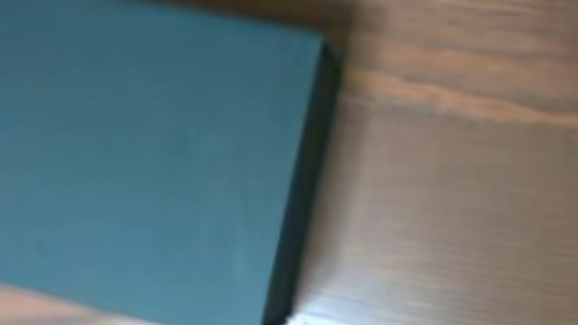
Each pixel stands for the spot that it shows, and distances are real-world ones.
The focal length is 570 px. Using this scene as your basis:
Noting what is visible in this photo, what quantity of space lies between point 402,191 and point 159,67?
17.4 centimetres

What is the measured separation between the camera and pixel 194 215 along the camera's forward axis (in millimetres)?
338

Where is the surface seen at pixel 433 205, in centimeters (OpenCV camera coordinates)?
(10.1, 3.0, 38.4)

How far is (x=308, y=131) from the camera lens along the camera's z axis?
33.9cm

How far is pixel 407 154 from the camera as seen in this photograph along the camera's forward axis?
1.285 feet

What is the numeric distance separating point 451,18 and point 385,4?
48 millimetres

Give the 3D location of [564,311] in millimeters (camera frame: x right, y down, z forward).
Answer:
(188, 102, 356)

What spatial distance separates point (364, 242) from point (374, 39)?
0.14 m

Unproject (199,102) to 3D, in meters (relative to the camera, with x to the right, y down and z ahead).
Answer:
(-0.049, -0.034, 0.343)

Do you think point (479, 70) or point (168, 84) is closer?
point (168, 84)

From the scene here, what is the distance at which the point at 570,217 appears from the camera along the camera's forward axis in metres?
0.36

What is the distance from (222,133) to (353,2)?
0.15 m

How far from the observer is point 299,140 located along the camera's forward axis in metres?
0.33

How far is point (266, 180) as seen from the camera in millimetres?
329

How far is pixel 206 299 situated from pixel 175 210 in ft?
0.18

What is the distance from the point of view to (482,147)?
1.244ft

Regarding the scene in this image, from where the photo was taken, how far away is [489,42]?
0.38m

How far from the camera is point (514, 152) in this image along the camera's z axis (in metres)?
0.37

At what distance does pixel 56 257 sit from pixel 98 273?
0.03 m

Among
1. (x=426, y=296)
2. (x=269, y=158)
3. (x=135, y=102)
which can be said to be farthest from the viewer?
(x=426, y=296)

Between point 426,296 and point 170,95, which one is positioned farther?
point 426,296

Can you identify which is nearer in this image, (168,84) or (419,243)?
(168,84)

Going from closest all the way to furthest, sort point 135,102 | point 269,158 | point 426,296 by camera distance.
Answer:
point 269,158, point 135,102, point 426,296
